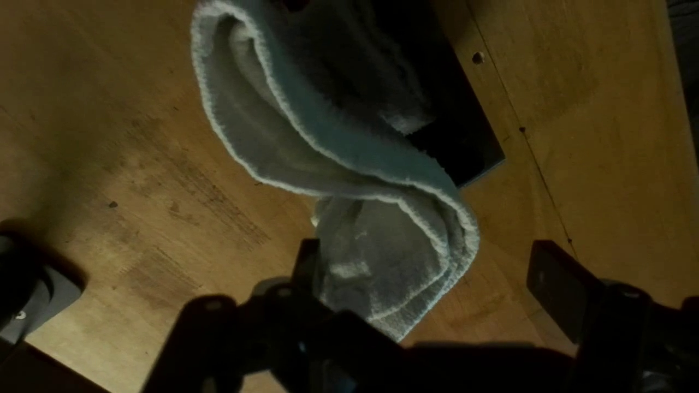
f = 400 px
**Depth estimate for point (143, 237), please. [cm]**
32.4 centimeters

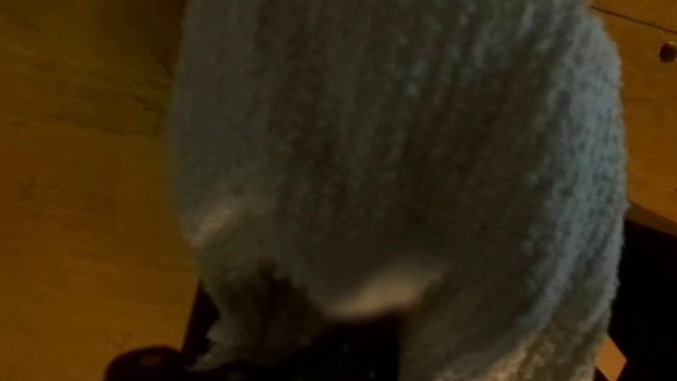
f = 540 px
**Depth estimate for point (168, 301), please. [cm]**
27.3 centimeters

